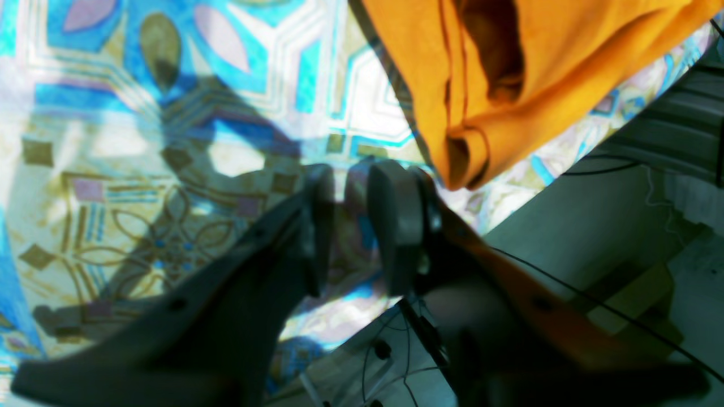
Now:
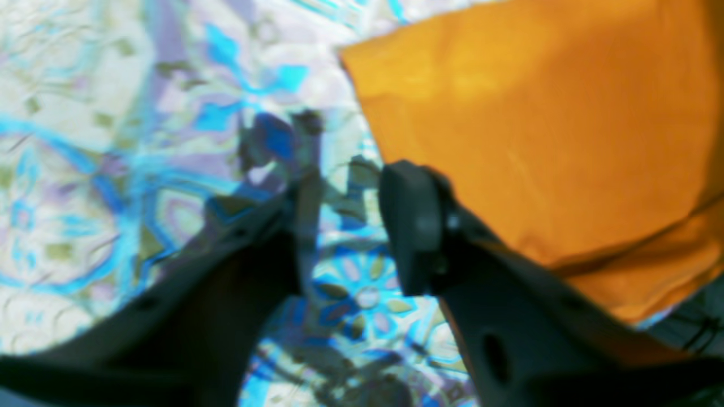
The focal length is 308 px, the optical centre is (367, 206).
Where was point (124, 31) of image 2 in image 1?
out of view
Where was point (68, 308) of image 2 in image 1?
out of view
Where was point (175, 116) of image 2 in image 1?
out of view
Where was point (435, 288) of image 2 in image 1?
on the gripper
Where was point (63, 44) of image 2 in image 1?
out of view
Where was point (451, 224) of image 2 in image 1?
on the gripper
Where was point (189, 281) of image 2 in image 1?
on the gripper
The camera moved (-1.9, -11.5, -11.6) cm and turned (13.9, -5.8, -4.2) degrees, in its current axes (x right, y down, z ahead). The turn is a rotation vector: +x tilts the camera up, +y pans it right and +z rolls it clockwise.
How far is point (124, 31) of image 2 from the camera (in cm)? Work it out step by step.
Match in image 1: out of view, so can't triangulate
Estimated depth ≈ 13.3 cm
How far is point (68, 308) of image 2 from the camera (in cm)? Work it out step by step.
Match in image 1: out of view, so can't triangulate
Estimated depth ≈ 16.7 cm
